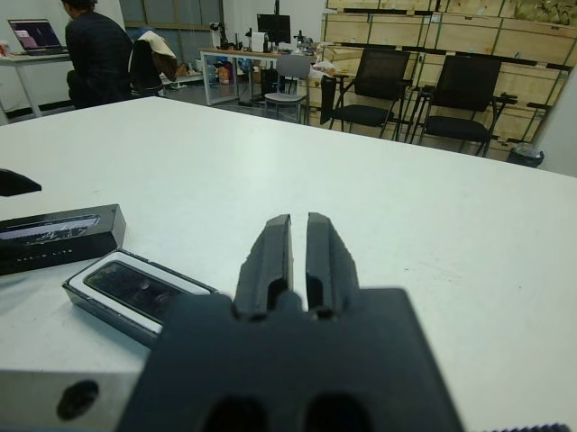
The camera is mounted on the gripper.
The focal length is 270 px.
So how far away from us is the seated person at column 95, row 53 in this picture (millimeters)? ~1748 millimeters
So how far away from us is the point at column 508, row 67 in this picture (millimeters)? ~2116 millimeters
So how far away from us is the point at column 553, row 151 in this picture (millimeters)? ~2073 millimeters
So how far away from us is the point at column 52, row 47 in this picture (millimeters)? ~2173 millimeters
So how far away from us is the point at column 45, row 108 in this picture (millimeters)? ~3107 millimeters
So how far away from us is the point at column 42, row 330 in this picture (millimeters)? ~185 millimeters
